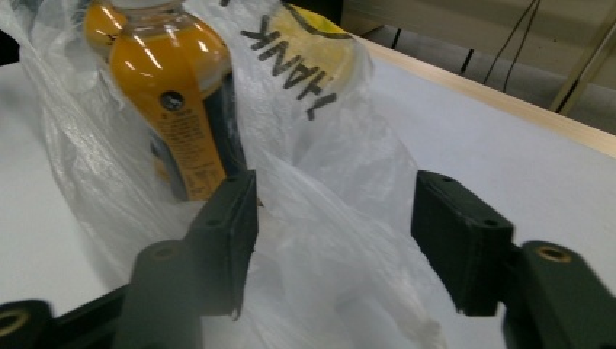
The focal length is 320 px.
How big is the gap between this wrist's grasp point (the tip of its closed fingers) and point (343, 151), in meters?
0.151

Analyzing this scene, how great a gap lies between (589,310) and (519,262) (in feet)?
0.051

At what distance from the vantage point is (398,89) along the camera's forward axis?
0.357 metres

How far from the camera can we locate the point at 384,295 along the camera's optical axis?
19.5cm

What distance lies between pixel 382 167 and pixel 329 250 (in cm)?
9.2

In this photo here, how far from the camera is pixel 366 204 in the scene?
0.792 ft

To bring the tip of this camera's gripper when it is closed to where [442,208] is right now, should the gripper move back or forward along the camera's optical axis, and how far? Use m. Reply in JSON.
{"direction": "back", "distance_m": 0.030}

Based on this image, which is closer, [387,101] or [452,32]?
[387,101]

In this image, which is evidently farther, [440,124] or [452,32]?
[452,32]

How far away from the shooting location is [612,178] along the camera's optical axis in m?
0.253

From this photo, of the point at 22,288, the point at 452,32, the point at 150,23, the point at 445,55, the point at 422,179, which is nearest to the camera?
the point at 422,179

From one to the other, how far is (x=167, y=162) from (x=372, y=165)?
0.512 feet

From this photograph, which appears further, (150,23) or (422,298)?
(422,298)

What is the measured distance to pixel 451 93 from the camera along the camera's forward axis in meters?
0.346

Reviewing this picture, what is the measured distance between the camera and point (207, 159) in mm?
180

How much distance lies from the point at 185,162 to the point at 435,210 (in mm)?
139

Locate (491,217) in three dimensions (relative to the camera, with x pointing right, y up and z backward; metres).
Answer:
(0.043, -0.010, -0.073)

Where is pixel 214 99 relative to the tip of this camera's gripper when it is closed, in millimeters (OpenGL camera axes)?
(-56, 44, -47)

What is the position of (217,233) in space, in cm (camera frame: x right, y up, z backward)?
(-2.0, -1.3, -7.0)

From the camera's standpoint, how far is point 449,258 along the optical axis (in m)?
0.080

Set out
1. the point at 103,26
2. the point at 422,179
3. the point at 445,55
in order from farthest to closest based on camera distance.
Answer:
1. the point at 445,55
2. the point at 103,26
3. the point at 422,179

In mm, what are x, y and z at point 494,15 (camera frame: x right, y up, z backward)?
(718, 609, -1202)

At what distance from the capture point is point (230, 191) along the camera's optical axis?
8.9 centimetres

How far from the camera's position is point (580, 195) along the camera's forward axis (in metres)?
0.243

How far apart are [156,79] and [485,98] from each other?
36.0 centimetres

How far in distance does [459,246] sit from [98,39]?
0.206 metres

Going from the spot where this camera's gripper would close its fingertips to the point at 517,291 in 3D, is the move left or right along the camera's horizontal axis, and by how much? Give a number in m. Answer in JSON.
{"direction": "right", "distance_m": 0.035}
